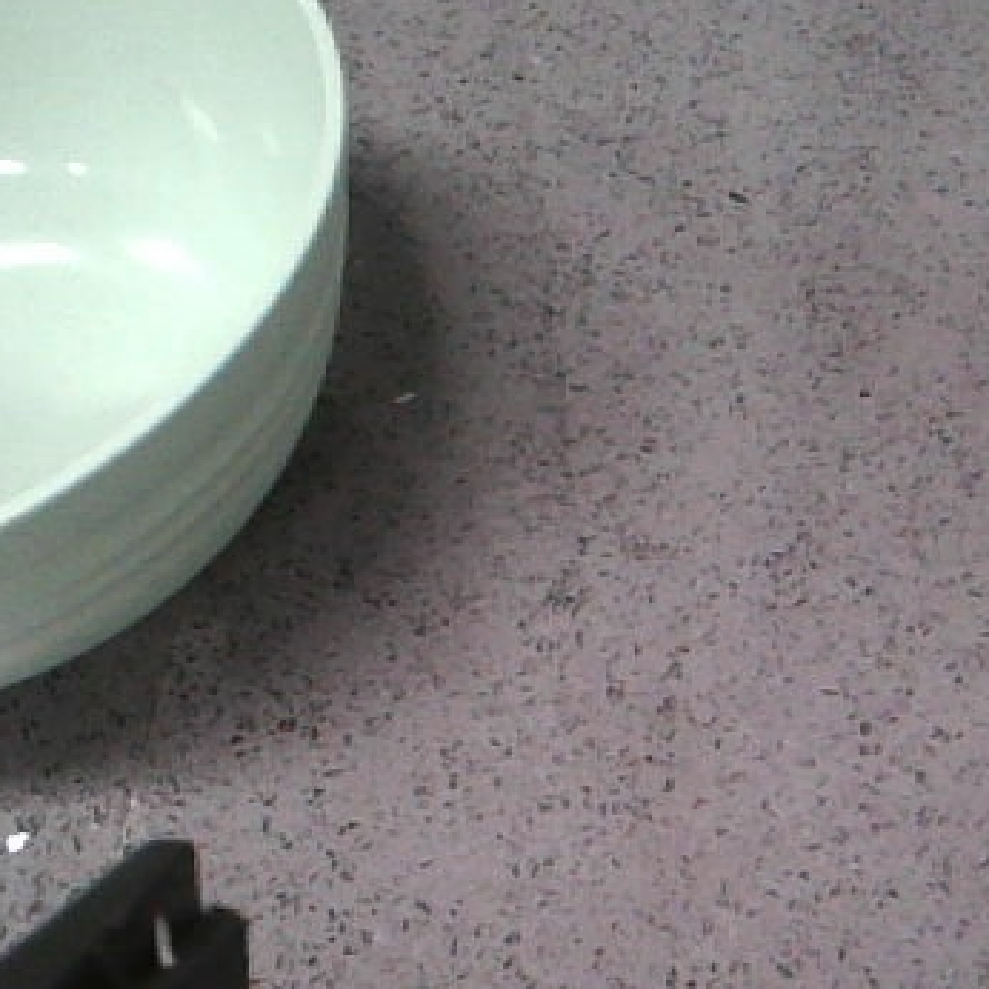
The left/right displacement of the bowl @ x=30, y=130 relative to the tool tip is 5.7 inches left.
In the tool frame, the up-or-down offset from the tool line to the bowl is 1.8 inches up.
The bowl lies ahead of the gripper tips, along the gripper axis, by 10.0 inches.
